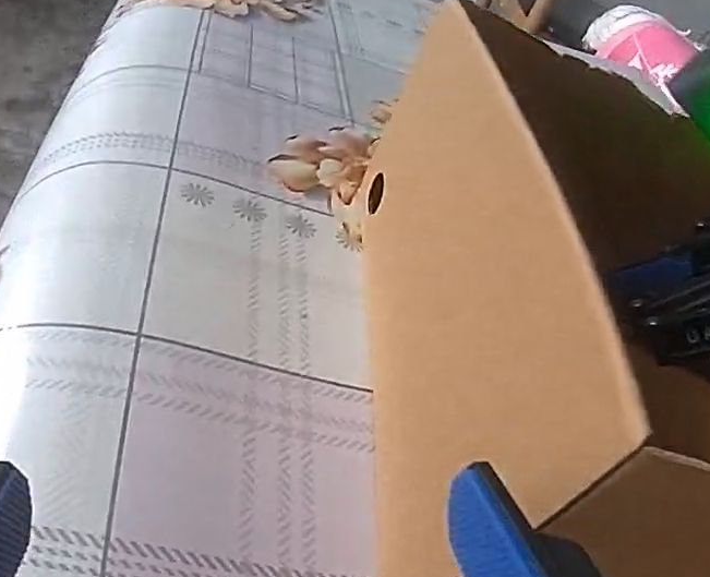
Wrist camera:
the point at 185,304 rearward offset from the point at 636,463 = 12.2 centimeters
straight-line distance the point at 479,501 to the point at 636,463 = 3.2 centimeters
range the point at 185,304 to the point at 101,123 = 12.2 centimeters
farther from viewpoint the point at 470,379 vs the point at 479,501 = The point at 470,379
